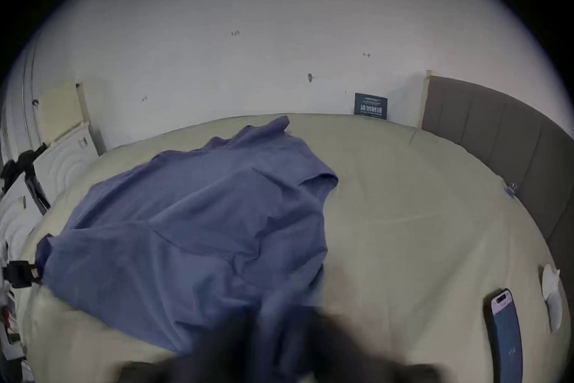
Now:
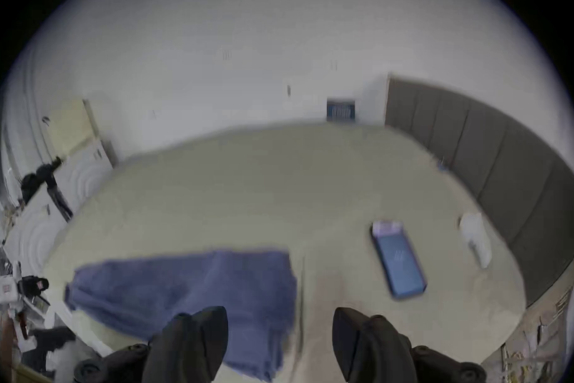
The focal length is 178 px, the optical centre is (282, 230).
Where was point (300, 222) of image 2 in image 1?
[385, 304]
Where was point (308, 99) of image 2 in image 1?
[333, 91]
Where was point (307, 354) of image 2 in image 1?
out of view
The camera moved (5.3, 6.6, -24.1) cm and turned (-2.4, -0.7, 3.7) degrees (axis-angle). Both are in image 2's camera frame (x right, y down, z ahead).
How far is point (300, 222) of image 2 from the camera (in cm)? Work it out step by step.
Match in image 1: (385, 304)
Lens distortion: too large to triangulate
Depth ~ 36.6 cm
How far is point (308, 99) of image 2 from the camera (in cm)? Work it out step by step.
Match in image 1: (333, 91)
Lens distortion: too large to triangulate
Depth ~ 87.6 cm
